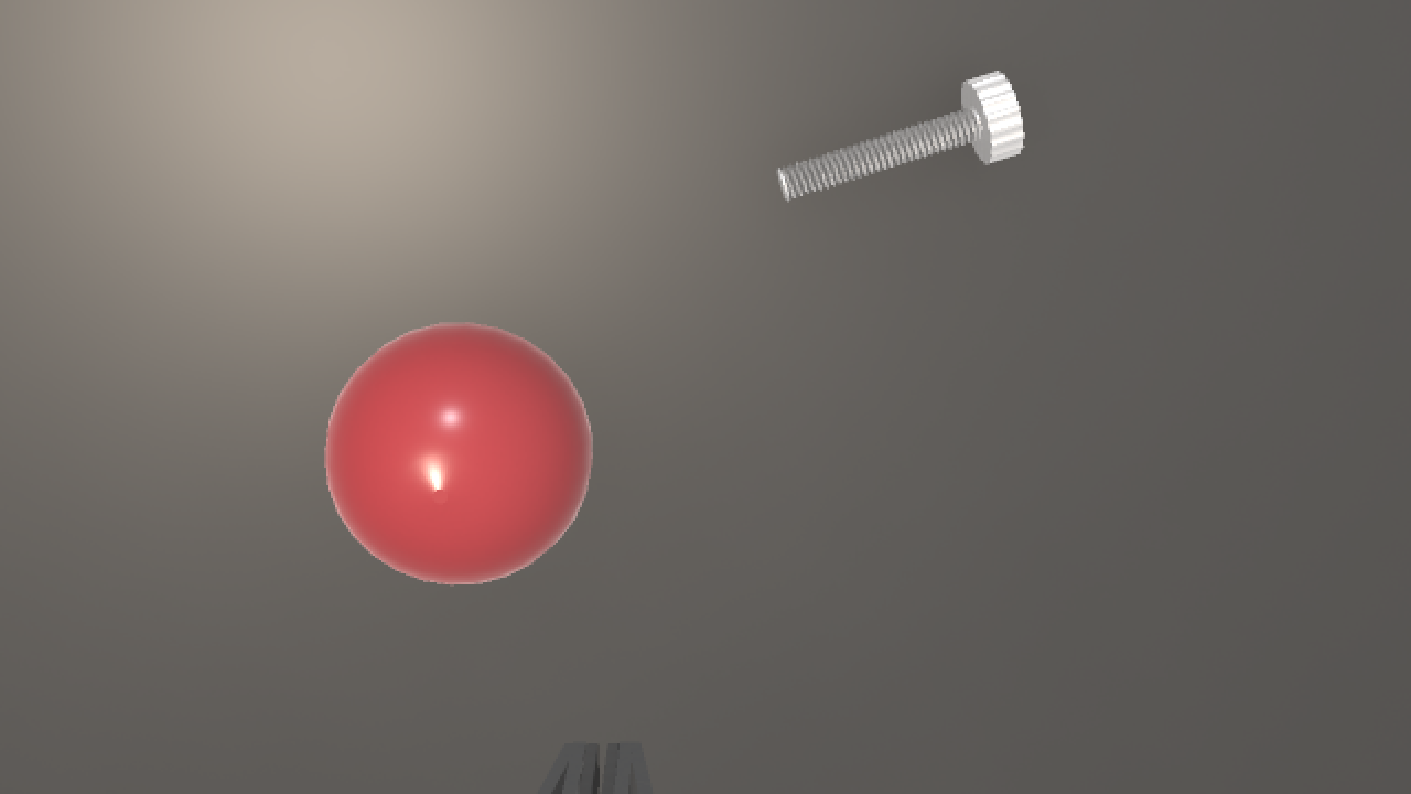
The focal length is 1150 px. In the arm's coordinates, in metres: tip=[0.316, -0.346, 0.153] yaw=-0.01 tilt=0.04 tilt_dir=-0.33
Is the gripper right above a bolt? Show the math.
Bolt: at (971, 124)
Going straight down, the gripper lands at: (617, 507)
Error right in the picture: about 0.060 m
Error up in the picture: about 0.070 m
Picture right, in the arm's axes = (cos(yaw), sin(yaw)) = (cos(-0.01), sin(-0.01)) = (1.000, -0.010)
Picture up, in the arm's axes = (-sin(yaw), cos(yaw)) = (0.010, 1.000)
Move = error right * picture right + error up * picture up = 0.060 * (1.000, -0.010) + 0.070 * (0.010, 1.000) = (0.061, 0.069) m
New position = tip + move = (0.316, -0.346) + (0.061, 0.069) = (0.377, -0.277) m
Length of the move = sqrt(0.061^2 + 0.069^2) = 0.092 m
Lined up (within 0.02 m)? 0.092 >= 0.02, so no
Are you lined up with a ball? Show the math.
Ball: at (459, 453)
Going straight down, the gripper lands at: (617, 507)
Error right in the picture: about -0.022 m
Error up in the picture: about 0.024 m
Picture right, in the arm's axes = (cos(yaw), sin(yaw)) = (cos(-0.01), sin(-0.01)) = (1.000, -0.010)
Picture up, in the arm's axes = (-sin(yaw), cos(yaw)) = (0.010, 1.000)
Move = error right * picture right + error up * picture up = -0.022 * (1.000, -0.010) + 0.024 * (0.010, 1.000) = (-0.022, 0.024) m
New position = tip + move = (0.316, -0.346) + (-0.022, 0.024) = (0.294, -0.322) m
Length of the move = sqrt((-0.022)^2 + 0.024^2) = 0.033 m
Lined up (within 0.02 m)? 0.033 >= 0.02, so no
